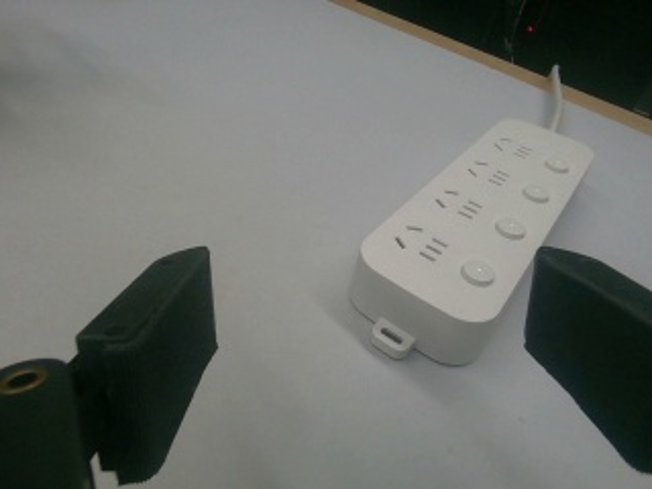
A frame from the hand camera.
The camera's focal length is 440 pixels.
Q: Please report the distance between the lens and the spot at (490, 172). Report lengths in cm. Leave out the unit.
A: 26.1
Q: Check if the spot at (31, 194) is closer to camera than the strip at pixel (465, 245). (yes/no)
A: No.
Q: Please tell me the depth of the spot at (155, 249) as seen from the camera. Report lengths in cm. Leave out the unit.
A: 22.8
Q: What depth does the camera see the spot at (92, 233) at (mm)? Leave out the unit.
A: 231
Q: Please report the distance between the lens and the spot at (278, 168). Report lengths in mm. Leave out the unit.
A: 295
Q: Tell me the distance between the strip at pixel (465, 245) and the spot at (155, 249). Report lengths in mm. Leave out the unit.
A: 155
